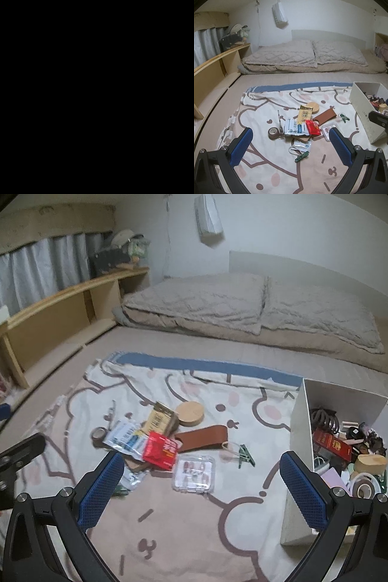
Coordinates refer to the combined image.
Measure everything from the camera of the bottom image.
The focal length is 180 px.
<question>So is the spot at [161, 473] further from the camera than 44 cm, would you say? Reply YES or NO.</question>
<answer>NO</answer>
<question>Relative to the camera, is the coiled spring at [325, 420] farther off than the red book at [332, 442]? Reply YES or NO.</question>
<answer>YES</answer>
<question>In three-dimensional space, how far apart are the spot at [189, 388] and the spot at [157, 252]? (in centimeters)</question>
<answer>94.7 cm</answer>
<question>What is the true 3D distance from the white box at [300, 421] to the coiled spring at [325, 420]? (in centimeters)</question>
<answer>8.2 cm</answer>
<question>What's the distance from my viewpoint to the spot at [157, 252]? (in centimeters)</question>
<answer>89.3 cm</answer>
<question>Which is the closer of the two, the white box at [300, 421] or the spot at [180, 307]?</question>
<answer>the white box at [300, 421]</answer>
